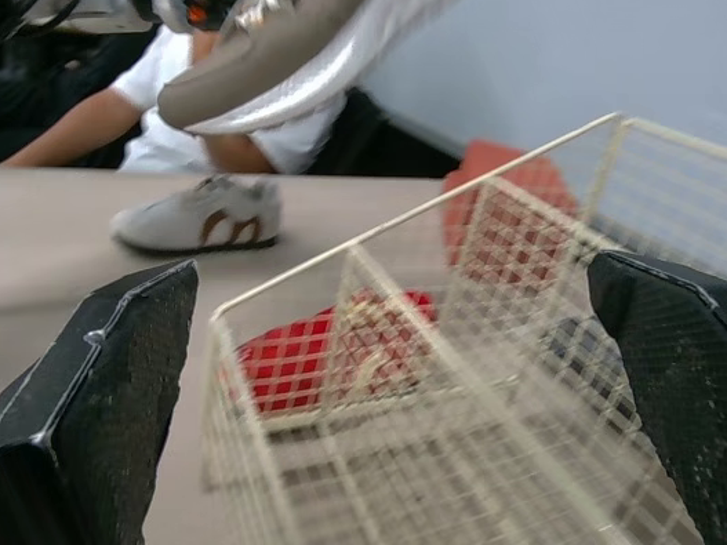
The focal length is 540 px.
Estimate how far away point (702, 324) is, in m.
0.071
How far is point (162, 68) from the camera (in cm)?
100.8
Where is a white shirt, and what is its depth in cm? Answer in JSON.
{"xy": [163, 148], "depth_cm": 94.9}
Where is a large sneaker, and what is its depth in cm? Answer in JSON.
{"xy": [224, 214], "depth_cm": 49.2}
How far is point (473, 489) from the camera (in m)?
0.306
